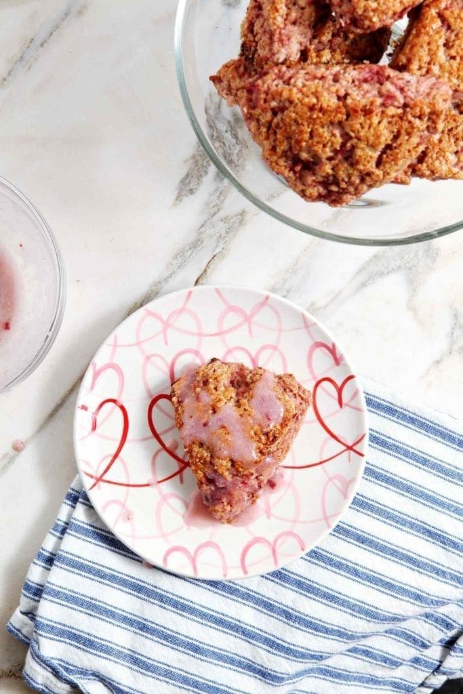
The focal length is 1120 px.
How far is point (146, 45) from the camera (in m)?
0.612
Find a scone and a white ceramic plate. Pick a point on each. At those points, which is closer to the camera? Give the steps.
Scone: at (342, 124), depth ~ 47.7 cm
White ceramic plate: at (155, 451), depth ~ 61.4 cm
Comparison: 47.7 < 61.4
Answer: scone
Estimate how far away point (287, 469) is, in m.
0.613
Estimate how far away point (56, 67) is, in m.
0.615
